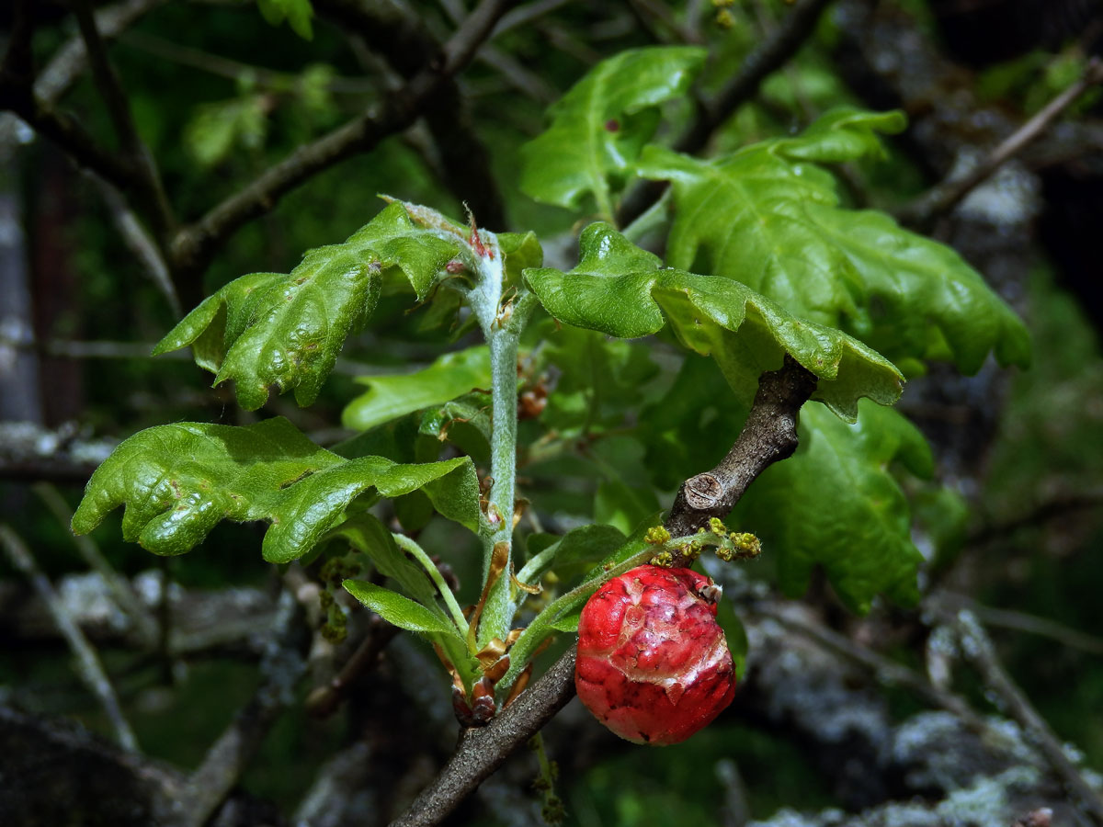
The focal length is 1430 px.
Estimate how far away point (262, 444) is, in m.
0.211
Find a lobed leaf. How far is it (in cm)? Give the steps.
Pixel: (255, 486)
Endpoints: (86, 490), (476, 483)
Size in the image = √((476 - 86)² + (490 - 483)²) = 390 px
True size ≈ 5.3 cm
Depth = focal length · true size / size in the image = 1430 · 5.3 / 390 = 19.4 cm
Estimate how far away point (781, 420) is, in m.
0.192
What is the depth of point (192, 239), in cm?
28.5
